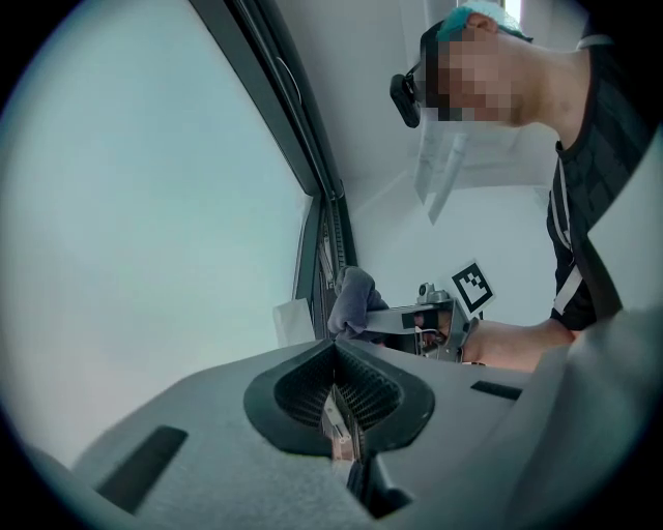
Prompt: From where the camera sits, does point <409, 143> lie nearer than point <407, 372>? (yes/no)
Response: No

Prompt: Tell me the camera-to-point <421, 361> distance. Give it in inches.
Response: 2.6

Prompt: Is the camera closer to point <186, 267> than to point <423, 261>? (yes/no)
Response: Yes

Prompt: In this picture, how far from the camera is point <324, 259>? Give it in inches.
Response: 17.3

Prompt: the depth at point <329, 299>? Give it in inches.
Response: 15.8

